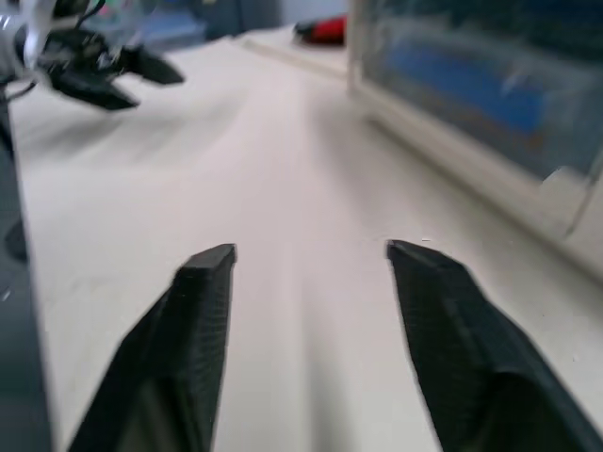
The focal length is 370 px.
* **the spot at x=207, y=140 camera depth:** 0.38 metres
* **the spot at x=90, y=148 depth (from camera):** 0.38 metres
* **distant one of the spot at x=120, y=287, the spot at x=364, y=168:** the spot at x=364, y=168
